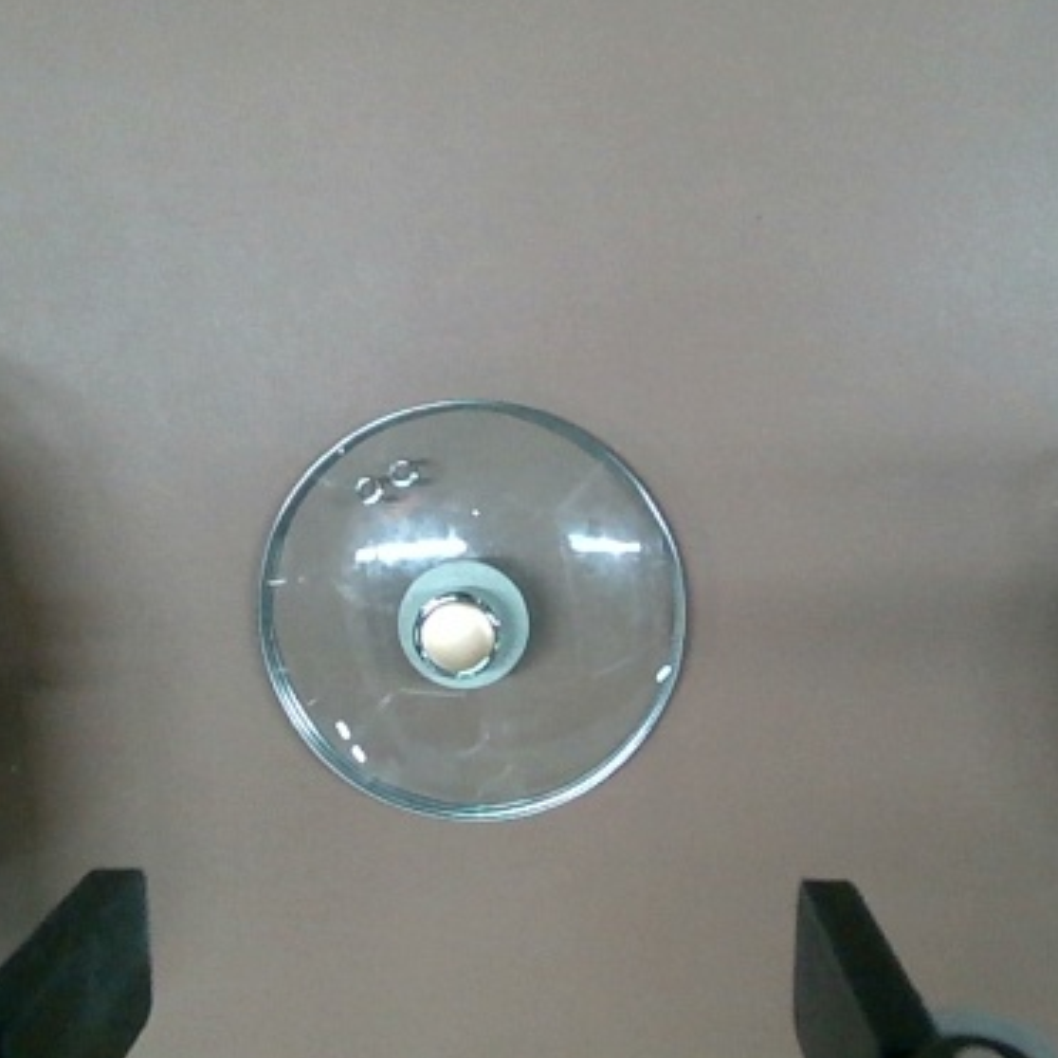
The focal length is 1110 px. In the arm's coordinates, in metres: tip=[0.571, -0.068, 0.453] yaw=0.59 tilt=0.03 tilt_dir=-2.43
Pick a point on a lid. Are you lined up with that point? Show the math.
Lid: pixel (473, 584)
Spot straight below the gripper: (548, 559)
Offset right in the image: about -0.039 m
Offset up in the image: about -0.008 m
Image right, in the arm's axes = (cos(yaw), sin(yaw)) = (cos(0.59), sin(0.59)) = (0.831, 0.556)
Image up, in the arm's axes = (-sin(yaw), cos(yaw)) = (-0.556, 0.831)
Move = offset right * image right + offset up * image up = -0.039 * (0.831, 0.556) + (-0.008) * (-0.556, 0.831) = (-0.028, -0.028) m
Target = tip + move = (0.571, -0.068) + (-0.028, -0.028) = (0.543, -0.096) m
Distance to move = sqrt((-0.028)^2 + (-0.028)^2) = 0.040 m
Lined up (within 0.02 m)? 0.040 >= 0.02, so no
